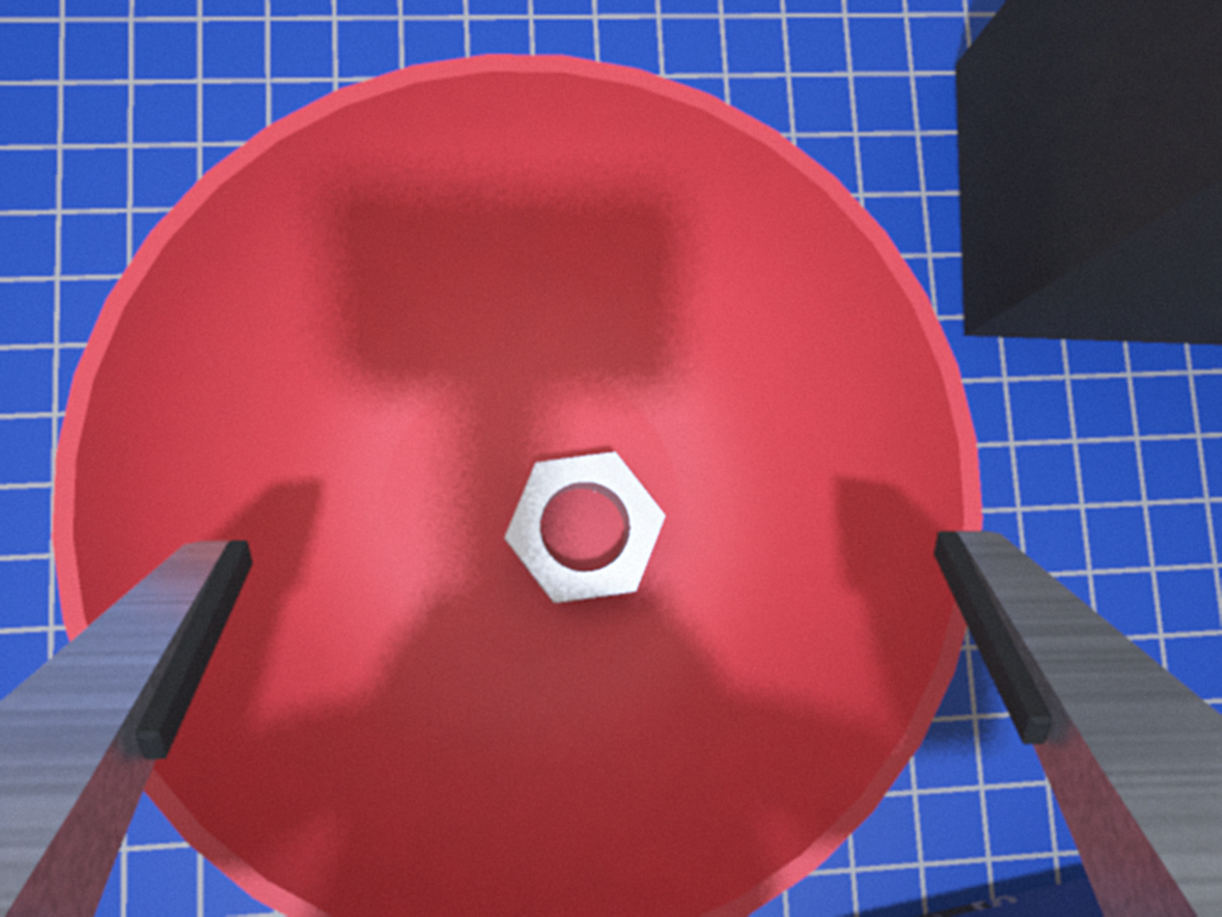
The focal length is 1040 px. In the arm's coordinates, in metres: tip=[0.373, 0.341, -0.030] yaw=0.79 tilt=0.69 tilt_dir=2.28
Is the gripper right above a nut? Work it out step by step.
Nut: pixel (606, 484)
Spot straight below the gripper: (572, 565)
Offset right in the picture ≈ 0.006 m
Offset up in the picture ≈ 0.014 m
Picture right, in the arm's axes = (cos(yaw), sin(yaw)) = (cos(0.79), sin(0.79)) = (0.704, 0.710)
Picture up, in the arm's axes = (-sin(yaw), cos(yaw)) = (-0.710, 0.704)
Move = offset right × picture right + offset up × picture up = 0.006 × (0.704, 0.710) + 0.014 × (-0.710, 0.704) = (-0.006, 0.014) m
Target = tip + move = (0.373, 0.341) + (-0.006, 0.014) = (0.367, 0.355) m
Length of the move = √((-0.006)² + 0.014²) = 0.015 m
Lined up (within 0.02 m)? 0.015 < 0.02, so yes
